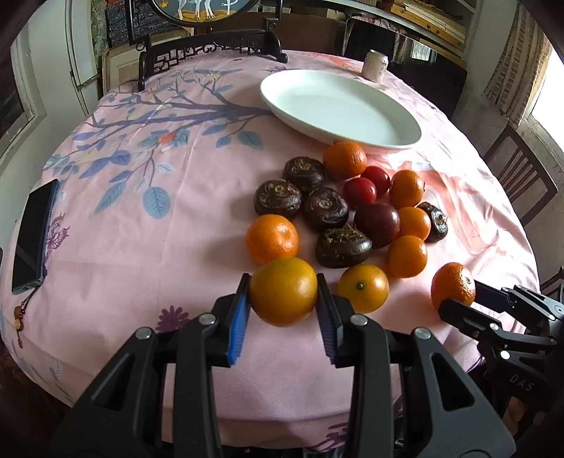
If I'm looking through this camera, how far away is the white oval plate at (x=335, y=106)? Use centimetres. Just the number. 30.8
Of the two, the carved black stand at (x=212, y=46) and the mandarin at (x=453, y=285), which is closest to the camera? mandarin
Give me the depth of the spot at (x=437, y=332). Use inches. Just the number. 5.0
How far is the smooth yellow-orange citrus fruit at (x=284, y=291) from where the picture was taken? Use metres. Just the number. 0.096
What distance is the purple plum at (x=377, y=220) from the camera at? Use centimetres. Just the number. 15.5
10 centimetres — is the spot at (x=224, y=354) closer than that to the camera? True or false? True
